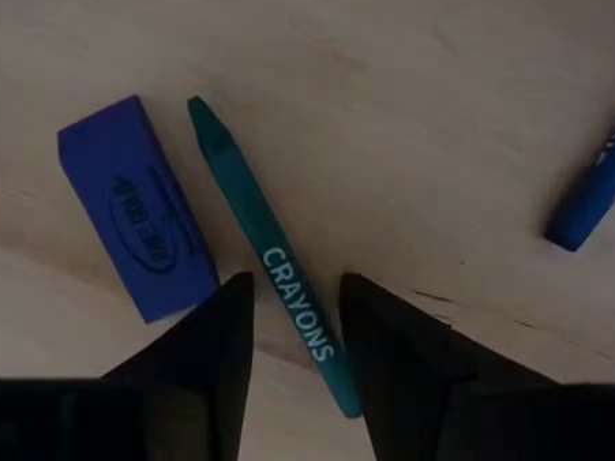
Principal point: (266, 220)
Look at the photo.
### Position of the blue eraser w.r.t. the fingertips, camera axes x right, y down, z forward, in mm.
(-41, -17, -7)

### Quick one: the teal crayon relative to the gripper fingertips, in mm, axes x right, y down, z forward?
(-7, -9, -5)

